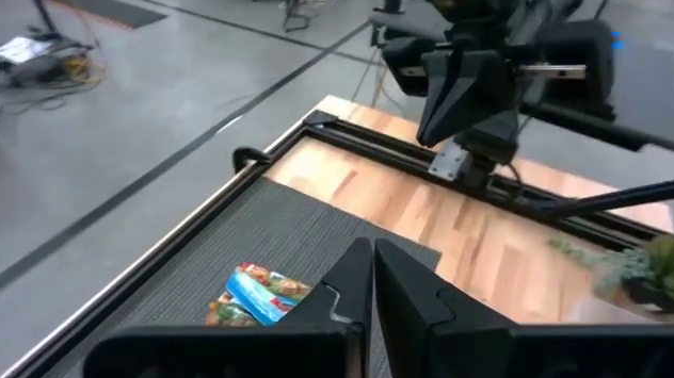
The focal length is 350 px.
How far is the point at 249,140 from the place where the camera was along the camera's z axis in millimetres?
2144

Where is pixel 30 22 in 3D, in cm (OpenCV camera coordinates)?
(-262.3, -142.2, 297.5)

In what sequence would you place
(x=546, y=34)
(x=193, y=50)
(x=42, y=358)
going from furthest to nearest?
(x=193, y=50) → (x=42, y=358) → (x=546, y=34)

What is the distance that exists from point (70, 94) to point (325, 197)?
2.67 metres

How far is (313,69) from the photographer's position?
2.86 meters

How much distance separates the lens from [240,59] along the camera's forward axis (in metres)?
2.94

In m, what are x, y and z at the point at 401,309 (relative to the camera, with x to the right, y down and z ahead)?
(0.014, 0.026, 0.073)

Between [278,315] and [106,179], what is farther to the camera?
[106,179]

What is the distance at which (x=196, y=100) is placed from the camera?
244.5cm

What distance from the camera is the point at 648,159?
83.05 inches

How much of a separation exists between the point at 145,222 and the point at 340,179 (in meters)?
1.36

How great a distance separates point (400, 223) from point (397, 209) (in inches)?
1.27

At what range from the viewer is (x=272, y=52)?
10.022ft

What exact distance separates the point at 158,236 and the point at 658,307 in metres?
1.70

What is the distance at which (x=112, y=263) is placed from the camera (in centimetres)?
148.2

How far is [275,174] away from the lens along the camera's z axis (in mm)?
673

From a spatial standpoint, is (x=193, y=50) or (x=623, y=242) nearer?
(x=623, y=242)

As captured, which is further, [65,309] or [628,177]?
[628,177]

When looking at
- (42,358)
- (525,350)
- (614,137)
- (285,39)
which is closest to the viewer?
(525,350)

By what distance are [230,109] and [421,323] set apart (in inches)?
98.70

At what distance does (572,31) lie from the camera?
0.22 m

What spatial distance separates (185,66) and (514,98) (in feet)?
9.90

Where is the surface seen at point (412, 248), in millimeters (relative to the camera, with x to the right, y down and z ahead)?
(122, 97, 559)
